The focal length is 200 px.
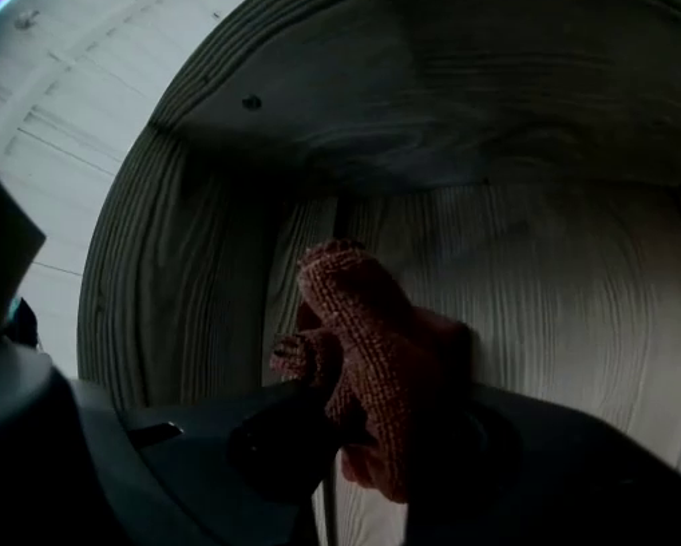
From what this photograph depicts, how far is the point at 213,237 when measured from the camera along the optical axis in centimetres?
12.4

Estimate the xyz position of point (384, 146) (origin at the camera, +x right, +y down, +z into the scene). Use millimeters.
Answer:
(24, -74, 104)

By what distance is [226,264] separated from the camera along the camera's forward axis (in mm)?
133

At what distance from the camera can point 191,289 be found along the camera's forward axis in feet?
0.366

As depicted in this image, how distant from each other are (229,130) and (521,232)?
178mm

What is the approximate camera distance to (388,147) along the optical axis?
0.343 feet

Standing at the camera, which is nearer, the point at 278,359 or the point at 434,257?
the point at 278,359

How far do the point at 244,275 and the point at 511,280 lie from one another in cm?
17.3

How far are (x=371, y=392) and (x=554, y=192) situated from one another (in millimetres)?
152

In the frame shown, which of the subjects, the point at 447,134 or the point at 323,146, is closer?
the point at 447,134

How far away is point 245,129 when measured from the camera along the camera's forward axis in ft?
0.321

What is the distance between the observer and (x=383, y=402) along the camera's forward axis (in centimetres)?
6.7

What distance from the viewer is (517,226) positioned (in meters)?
0.088

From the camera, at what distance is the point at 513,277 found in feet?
0.281

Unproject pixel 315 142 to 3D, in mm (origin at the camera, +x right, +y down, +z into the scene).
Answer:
(-17, -76, 108)

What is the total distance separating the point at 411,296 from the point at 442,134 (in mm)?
94

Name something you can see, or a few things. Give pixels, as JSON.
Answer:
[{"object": "reddish-brown knitted cloth", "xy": [373, 352]}, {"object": "grey wood back panel", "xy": [585, 300]}, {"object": "shelf board", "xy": [452, 84]}]

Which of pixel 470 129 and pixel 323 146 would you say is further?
pixel 323 146
